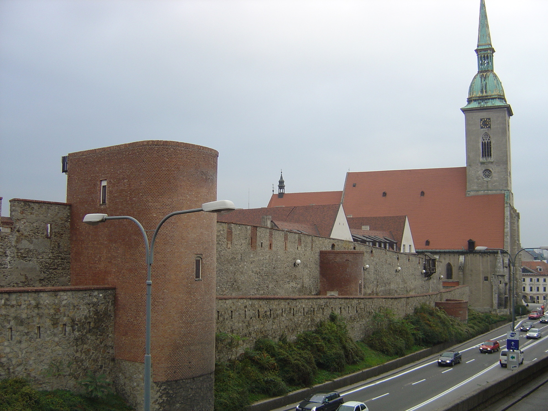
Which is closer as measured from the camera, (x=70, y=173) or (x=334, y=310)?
(x=70, y=173)

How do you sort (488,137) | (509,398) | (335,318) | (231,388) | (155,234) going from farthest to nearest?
1. (488,137)
2. (335,318)
3. (231,388)
4. (509,398)
5. (155,234)

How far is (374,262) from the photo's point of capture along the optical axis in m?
44.4

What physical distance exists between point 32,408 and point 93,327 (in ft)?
10.5

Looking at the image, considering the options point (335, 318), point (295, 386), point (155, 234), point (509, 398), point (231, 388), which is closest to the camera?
point (155, 234)

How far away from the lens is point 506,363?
1375 inches

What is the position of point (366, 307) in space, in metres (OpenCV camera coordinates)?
(5.69, 6.28, 35.19)

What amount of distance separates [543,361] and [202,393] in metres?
13.9

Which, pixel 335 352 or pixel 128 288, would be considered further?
pixel 335 352

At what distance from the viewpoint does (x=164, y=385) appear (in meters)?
18.0

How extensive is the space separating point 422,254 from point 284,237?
3068cm

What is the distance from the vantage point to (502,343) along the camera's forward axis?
46.5 m

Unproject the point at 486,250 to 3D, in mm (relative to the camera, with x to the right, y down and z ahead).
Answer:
(25427, 5435, 68062)

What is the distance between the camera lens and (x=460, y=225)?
7119 cm

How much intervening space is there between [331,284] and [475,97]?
49500 mm

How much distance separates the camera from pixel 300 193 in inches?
3024

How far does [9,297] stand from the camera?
15984 mm

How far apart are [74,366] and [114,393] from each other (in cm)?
178

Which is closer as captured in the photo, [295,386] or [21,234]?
[21,234]

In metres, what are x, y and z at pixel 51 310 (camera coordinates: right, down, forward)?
(-6.65, 3.14, 17.00)

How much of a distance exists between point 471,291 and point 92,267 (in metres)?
58.4

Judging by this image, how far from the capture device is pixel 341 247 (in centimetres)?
3962

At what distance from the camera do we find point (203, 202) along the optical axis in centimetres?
1936
